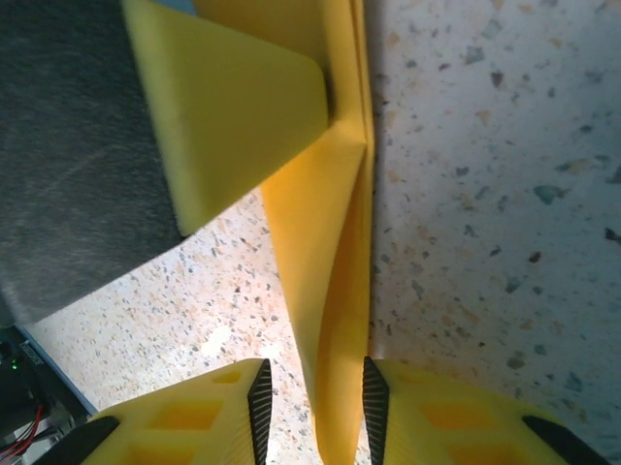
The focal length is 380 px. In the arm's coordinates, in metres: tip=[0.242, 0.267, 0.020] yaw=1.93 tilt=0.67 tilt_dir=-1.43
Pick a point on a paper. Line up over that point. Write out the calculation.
Paper: at (330, 291)
Spot straight below the gripper: (341, 356)
Error right in the picture ≈ -0.003 m
Error up in the picture ≈ 0.018 m
Picture right, in the arm's axes = (cos(yaw), sin(yaw)) = (cos(1.93), sin(1.93)) = (-0.352, 0.936)
Picture up, in the arm's axes = (-sin(yaw), cos(yaw)) = (-0.936, -0.352)
Move = error right * picture right + error up * picture up = -0.003 * (-0.352, 0.936) + 0.018 * (-0.936, -0.352) = (-0.016, -0.009) m
Target = tip + move = (0.242, 0.267) + (-0.016, -0.009) = (0.226, 0.258) m
Length of the move = sqrt((-0.016)^2 + (-0.009)^2) = 0.018 m
Lined up before the move (within 0.02 m)? 0.018 < 0.02, so yes
